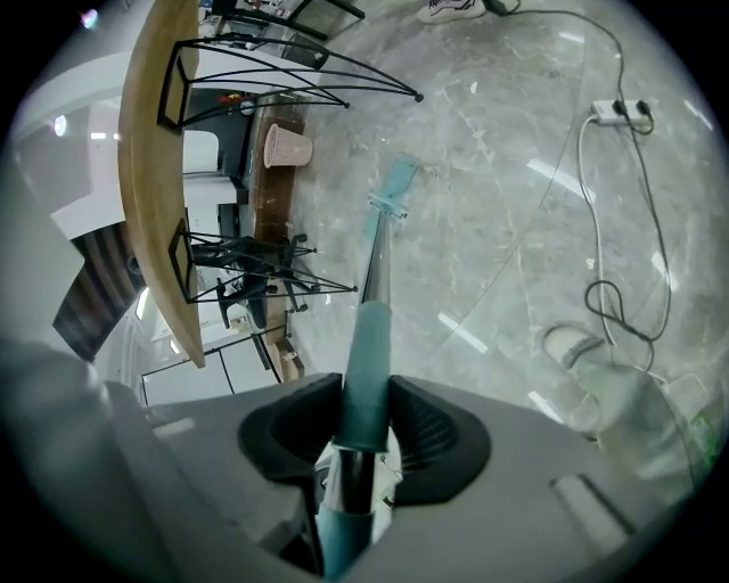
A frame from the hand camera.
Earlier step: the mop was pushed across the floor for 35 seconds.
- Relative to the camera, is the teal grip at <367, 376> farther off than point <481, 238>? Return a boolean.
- false
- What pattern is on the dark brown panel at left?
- Stripes
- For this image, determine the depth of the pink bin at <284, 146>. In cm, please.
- ~78.9 cm
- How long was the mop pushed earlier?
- It was pushed for 35 seconds.
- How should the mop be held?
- Firmly, by its teal sleeve
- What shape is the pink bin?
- It is a round tub that tapers toward its base.
